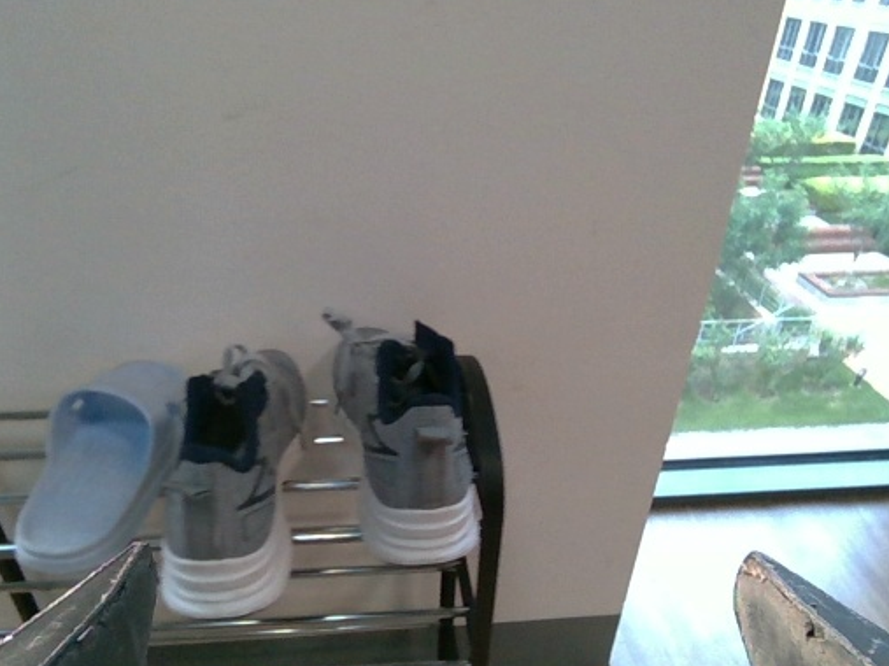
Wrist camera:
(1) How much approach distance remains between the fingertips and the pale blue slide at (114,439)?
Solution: approx. 33.9 centimeters
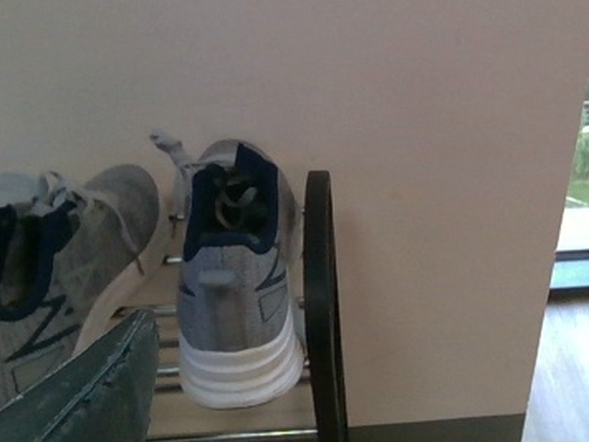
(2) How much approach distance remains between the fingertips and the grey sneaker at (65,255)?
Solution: approx. 28.8 centimeters
